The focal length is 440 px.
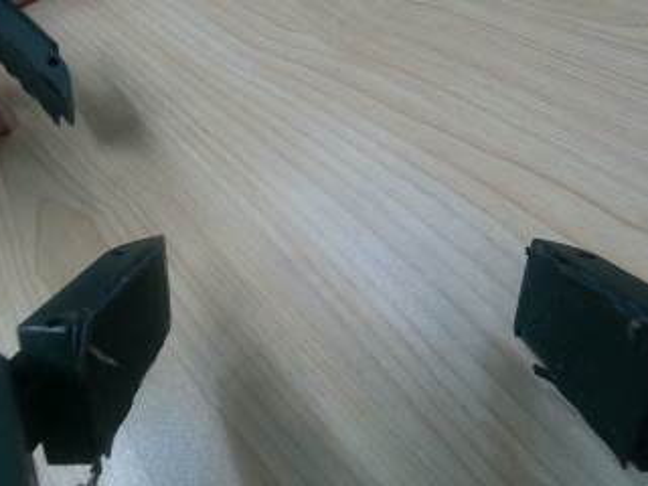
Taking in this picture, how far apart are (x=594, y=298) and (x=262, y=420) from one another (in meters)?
0.075

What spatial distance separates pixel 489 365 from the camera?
0.108 meters

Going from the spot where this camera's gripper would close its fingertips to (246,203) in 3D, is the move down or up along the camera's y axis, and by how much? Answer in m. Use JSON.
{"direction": "up", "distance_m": 0.022}

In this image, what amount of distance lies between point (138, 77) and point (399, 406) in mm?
173

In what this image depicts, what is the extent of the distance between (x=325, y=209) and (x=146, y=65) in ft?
0.394

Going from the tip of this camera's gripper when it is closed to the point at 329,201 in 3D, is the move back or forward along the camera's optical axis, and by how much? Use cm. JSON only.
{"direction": "forward", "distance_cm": 2.8}

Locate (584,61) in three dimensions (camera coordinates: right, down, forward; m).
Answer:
(0.096, -0.067, 0.168)

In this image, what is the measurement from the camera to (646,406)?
0.065 m

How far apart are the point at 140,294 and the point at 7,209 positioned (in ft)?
0.365

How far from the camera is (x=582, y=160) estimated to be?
141 mm

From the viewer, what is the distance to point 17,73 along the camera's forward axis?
138mm

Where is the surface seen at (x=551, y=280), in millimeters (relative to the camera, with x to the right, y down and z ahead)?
(42, 7, 83)

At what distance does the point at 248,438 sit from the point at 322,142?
9.9cm

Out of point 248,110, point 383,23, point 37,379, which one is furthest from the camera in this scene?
point 383,23

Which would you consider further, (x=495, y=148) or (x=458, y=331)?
(x=495, y=148)

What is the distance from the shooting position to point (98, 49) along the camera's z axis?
207 millimetres

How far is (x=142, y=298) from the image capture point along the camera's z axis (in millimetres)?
80

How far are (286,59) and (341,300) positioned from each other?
0.381 ft

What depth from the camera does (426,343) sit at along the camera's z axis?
112mm

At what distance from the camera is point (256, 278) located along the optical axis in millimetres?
128

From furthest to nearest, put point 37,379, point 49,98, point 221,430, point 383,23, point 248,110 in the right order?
point 383,23
point 248,110
point 49,98
point 221,430
point 37,379

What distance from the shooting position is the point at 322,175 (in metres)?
0.148

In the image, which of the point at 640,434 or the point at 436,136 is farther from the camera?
the point at 436,136

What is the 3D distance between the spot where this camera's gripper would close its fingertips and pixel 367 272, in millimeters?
16

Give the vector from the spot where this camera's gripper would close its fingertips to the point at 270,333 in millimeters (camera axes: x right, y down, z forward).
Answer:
(-17, 16, 5)

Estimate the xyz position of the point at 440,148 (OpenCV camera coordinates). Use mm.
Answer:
(39, -31, 149)
